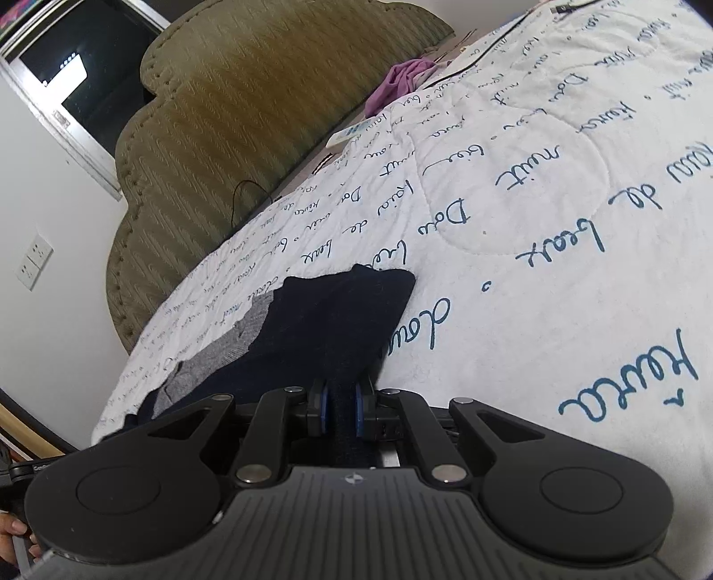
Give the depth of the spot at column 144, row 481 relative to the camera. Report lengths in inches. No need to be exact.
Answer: Depth: 2 in.
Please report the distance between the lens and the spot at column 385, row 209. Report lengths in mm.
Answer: Depth: 238 mm.
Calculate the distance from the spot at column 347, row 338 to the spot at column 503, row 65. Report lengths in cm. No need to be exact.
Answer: It comes to 34 cm.
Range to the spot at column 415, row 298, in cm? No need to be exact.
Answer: Roughly 15 cm from the viewpoint.
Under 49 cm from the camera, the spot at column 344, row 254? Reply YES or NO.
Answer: YES.
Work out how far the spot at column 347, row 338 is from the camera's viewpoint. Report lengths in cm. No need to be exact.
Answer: 14 cm.
